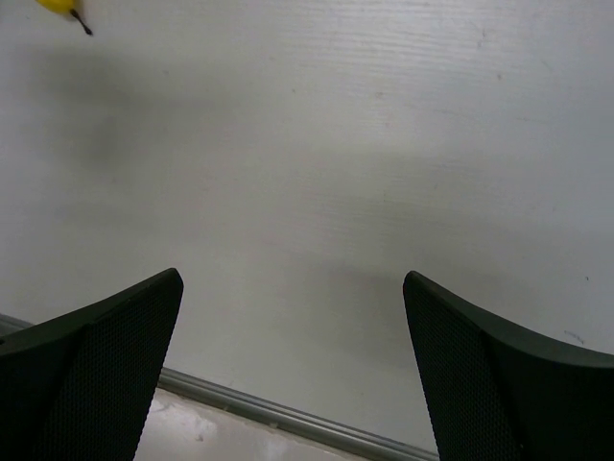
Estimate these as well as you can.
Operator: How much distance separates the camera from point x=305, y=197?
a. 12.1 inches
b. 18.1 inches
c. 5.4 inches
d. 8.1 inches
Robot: a
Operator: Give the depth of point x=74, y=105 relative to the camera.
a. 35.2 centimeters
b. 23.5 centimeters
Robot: a
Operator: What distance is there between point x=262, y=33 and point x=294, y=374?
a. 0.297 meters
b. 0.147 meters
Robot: a
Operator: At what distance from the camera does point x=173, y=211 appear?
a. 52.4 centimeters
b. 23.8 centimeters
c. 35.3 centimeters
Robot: c
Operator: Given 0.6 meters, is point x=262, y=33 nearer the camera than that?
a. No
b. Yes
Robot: b
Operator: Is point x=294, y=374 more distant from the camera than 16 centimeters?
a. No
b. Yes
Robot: b
